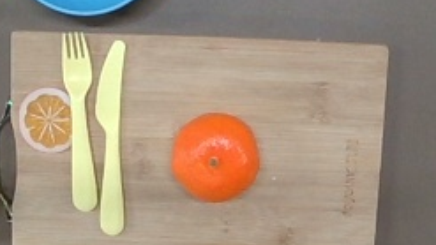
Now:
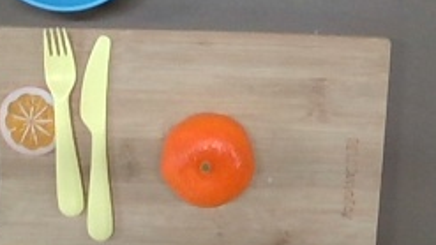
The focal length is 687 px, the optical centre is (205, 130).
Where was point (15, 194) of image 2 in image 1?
[32, 190]
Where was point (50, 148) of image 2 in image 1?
[66, 146]
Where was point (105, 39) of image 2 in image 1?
[120, 44]
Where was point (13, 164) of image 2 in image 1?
[30, 161]
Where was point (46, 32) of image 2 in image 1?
[65, 36]
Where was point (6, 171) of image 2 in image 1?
[24, 168]
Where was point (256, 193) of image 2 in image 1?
[261, 190]
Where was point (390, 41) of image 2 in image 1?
[389, 48]
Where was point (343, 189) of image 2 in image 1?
[343, 188]
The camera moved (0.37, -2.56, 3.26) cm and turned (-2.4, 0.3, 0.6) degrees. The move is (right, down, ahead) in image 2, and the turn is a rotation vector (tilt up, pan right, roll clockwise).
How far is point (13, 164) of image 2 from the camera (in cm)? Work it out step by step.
Same point in image 1: (30, 161)
Lens distortion: small
Corrected for the turn = (30, 161) rotated by (2.4, -0.3, -0.6) degrees = (27, 134)
Disparity in y = 134 − 164 = -30 px
Pixels from centre = 134 − 130 = 4 px
Depth = (focal length × move down − pixels from centre × move ahead) / disparity = (687 × (-2.56) − 4 × 3.26) / (-30) = (-1758.72 − 13.04) / (-30) = -1771.76 / (-30) = 59.1 cm
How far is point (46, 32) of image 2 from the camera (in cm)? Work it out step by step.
Same point in image 1: (65, 36)
Lens distortion: small
Corrected for the turn = (65, 36) rotated by (2.4, -0.3, -0.6) degrees = (59, 8)
Disparity in y = 8 − 32 = -24 px
Pixels from centre = 8 − 130 = -122 px
Depth = (focal length × move down − pixels from centre × move ahead) / disparity = (687 × (-2.56) − (-122) × 3.26) / (-24) = (-1758.72 − (-397.72)) / (-24) = -1361 / (-24) = 56.7 cm
